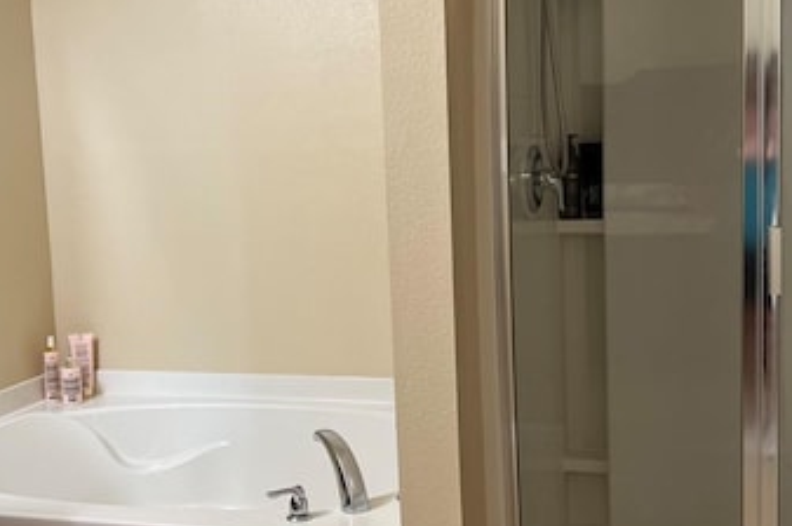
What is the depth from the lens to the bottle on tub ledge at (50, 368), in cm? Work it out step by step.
Opposite edges: (50, 335), (51, 401)
True size parallel to the image plane: about 20.2 cm
Size in pixels = sqrt((51 - 50)^2 + (401 - 335)^2) = 66 px
Focal length: about 1070 px
Depth = focal length * true size / size in pixels = 1070 * 20.2 / 66 = 327.5 cm
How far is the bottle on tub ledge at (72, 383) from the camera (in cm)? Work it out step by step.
Opposite edges: (70, 362), (72, 404)
True size parallel to the image plane: about 12.6 cm
Size in pixels = sqrt((72 - 70)^2 + (404 - 362)^2) = 42 px
Depth = focal length * true size / size in pixels = 1070 * 12.6 / 42 = 321.0 cm
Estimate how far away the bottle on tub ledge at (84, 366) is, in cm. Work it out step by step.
Opposite edges: (82, 332), (83, 399)
True size parallel to the image plane: about 20.7 cm
Size in pixels = sqrt((83 - 82)^2 + (399 - 332)^2) = 67 px
Depth = focal length * true size / size in pixels = 1070 * 20.7 / 67 = 330.6 cm
